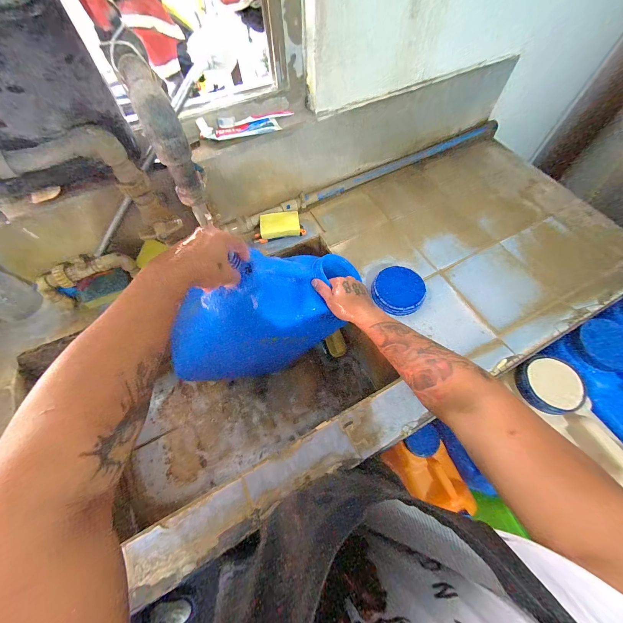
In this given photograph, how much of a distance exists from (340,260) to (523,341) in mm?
450

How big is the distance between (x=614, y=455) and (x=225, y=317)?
3.122ft

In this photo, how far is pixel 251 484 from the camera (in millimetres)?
475

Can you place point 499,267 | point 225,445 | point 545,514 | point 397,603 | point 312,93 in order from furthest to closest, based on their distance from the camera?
point 225,445 > point 499,267 > point 312,93 > point 545,514 > point 397,603

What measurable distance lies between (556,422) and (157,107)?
893 mm

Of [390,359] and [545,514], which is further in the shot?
[390,359]

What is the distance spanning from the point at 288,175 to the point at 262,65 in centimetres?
22.1

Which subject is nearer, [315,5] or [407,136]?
[315,5]

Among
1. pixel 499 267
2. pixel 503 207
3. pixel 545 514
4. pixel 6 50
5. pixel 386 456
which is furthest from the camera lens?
pixel 386 456

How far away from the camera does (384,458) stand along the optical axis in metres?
1.036

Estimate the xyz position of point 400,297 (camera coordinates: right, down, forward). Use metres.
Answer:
(0.206, -0.032, 0.623)

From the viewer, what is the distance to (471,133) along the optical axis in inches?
38.07

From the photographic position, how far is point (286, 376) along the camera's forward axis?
33.88 inches

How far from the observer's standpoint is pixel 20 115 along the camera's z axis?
32.0cm

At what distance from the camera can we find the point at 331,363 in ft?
2.857

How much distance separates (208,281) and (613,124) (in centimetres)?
188.3

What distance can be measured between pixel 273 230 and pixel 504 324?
600mm

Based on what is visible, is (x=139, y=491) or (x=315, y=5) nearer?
(x=315, y=5)

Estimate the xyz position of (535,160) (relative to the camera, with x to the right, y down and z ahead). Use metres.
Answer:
(1.266, -0.851, 1.515)

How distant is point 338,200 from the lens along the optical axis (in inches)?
32.15

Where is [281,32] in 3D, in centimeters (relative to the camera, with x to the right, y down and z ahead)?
(-5.9, -54.5, 52.4)

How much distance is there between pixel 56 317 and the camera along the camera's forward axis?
64.0cm

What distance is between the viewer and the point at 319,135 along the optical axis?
0.663 meters
